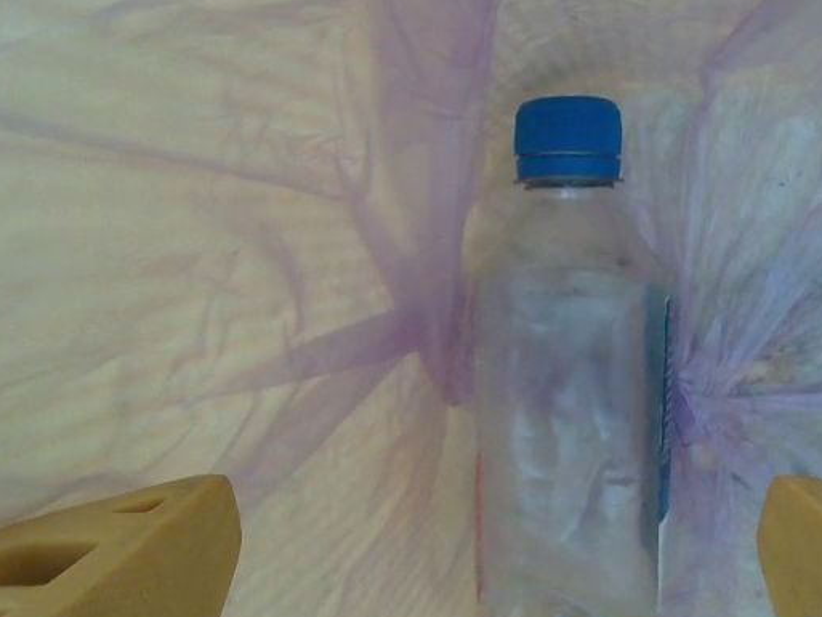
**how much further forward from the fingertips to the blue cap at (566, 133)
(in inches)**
Along where the gripper points, the separation between its tips and the blue cap at (566, 133) is 4.0 inches.

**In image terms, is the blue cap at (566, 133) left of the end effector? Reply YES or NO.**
NO.

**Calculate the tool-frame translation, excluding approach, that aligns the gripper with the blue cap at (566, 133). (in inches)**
The alignment correction needed for the blue cap at (566, 133) in the gripper frame is 0.7 inches right and 1.2 inches up.

